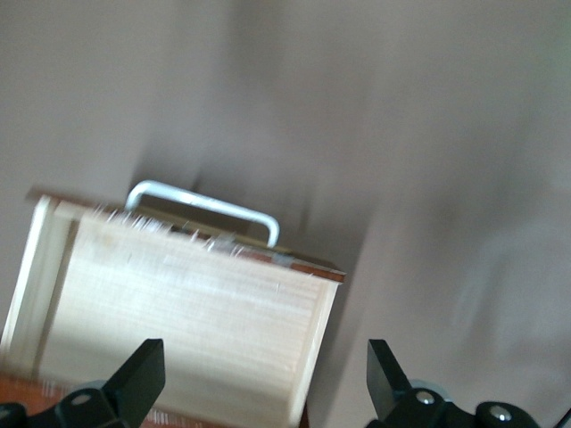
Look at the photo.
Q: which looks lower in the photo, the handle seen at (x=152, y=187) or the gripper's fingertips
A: The gripper's fingertips.
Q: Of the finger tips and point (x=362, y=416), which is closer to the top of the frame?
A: The finger tips.
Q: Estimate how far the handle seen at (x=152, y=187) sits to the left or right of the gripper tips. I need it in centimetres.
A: 17.0 cm left.
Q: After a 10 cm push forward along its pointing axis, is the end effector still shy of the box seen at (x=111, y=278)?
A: Yes.
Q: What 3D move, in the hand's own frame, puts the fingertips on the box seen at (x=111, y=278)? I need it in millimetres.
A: 200 mm left, 32 mm down, 244 mm forward.
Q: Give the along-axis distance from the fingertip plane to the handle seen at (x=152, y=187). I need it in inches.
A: 11.7 in.
